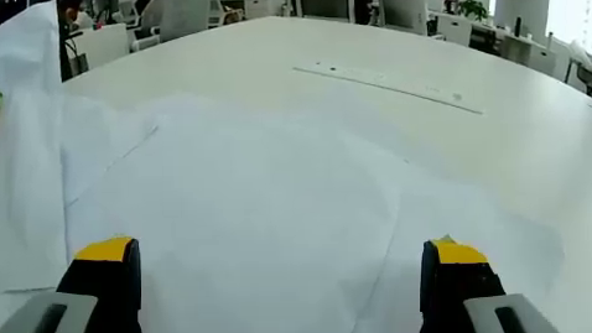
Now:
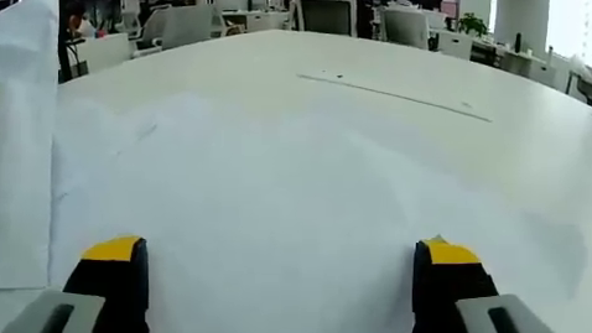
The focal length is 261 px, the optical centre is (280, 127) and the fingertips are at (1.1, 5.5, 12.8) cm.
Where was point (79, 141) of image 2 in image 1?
[86, 144]
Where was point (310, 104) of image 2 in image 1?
[305, 100]
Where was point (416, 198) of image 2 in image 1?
[407, 199]
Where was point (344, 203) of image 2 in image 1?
[337, 203]
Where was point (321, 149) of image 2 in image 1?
[315, 147]
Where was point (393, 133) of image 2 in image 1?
[385, 129]
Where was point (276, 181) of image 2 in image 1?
[272, 179]
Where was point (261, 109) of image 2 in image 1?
[258, 106]
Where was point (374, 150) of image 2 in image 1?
[366, 148]
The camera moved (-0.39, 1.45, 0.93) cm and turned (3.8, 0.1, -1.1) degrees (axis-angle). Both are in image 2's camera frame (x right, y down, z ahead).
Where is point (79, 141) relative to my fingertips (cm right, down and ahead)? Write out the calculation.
Match in image 1: (86, 144)
Lens distortion: large, but it mostly cancels out here
Without the rotation = (86, 144) rotated by (-3.8, -0.1, 1.1) degrees = (84, 158)
Shift in y = 158 − 141 = 17 px
Pixels from centre = 158 − 127 = 31 px
Depth = (focal length × move down − pixels from centre × move ahead) / shift = (261 × 1.45 − 31 × 0.93) / 17 = (378.45 − 28.83) / 17 = 349.62 / 17 = 20.6 cm
Right of the camera ≈ -20.2 cm
Down from the camera ≈ 1.5 cm
From the fingertips = (right, down, depth) − fingertips = (-20.2, 1.5, 20.6) − (1.1, 5.5, 12.8) = (-21.3, -4.0, 7.8) cm
Between the fingers? no
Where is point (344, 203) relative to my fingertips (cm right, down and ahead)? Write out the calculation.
Match in image 1: (337, 203)
Lens distortion: small
Without the rotation = (337, 203) rotated by (-3.8, -0.1, 1.1) degrees = (336, 223)
Shift in y = 223 − 203 = 20 px
Pixels from centre = 223 − 127 = 96 px
Depth = (focal length × move down − pixels from centre × move ahead) / shift = (261 × 1.45 − 96 × 0.93) / 20 = (378.45 − 89.28) / 20 = 289.17 / 20 = 14.5 cm
Right of the camera ≈ 3.7 cm
Down from the camera ≈ 4.4 cm
From the fingertips = (right, down, depth) − fingertips = (3.7, 4.4, 14.5) − (1.1, 5.5, 12.8) = (2.6, -1.1, 1.7) cm
Between the fingers? no
